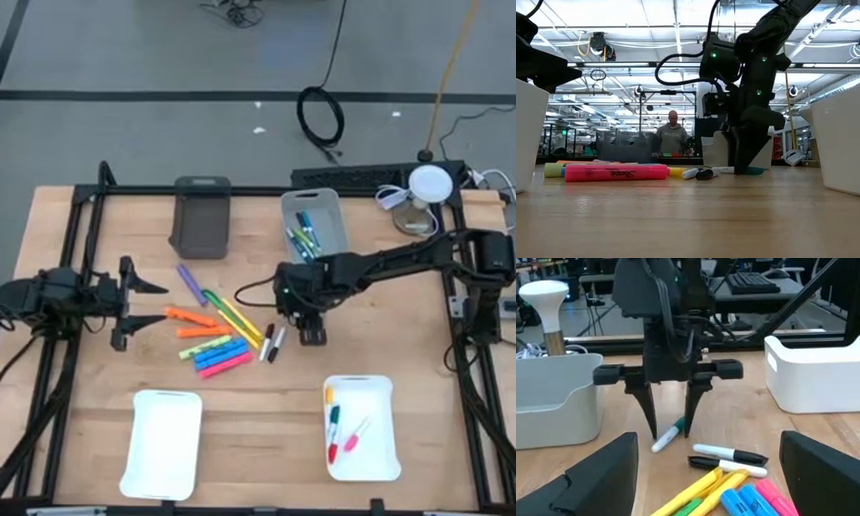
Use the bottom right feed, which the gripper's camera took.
> Depth to the table seen at (729, 404), please. Use cm.
50.1 cm
> Could you estimate how far the spot at pixel (691, 371) is from the camera in cm?
34.4 cm
> Give me the depth of the spot at pixel (699, 388). Use cm.
39.4 cm
> The table seen at (729, 404) is how far from the spot at pixel (810, 480) in cm?
41.5 cm
